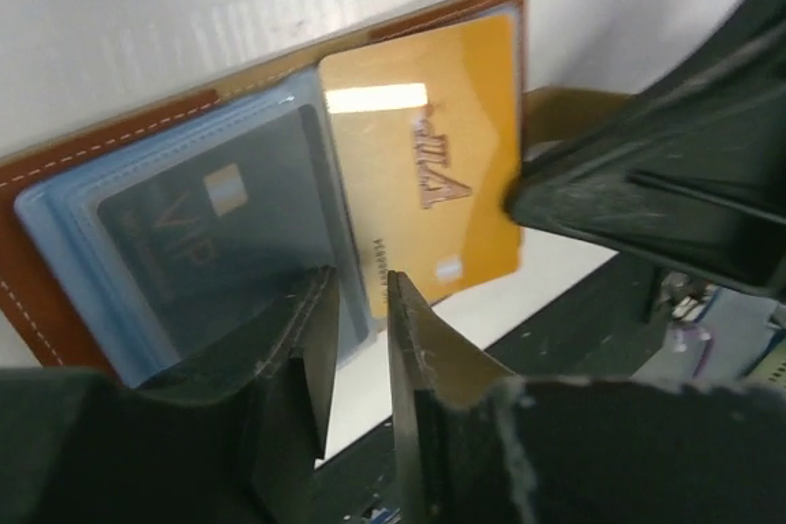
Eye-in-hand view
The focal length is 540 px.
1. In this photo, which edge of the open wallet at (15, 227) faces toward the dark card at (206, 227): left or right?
right
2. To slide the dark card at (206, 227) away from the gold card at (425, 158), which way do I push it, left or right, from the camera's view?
left
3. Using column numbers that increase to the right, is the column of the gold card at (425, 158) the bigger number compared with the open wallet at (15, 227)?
yes
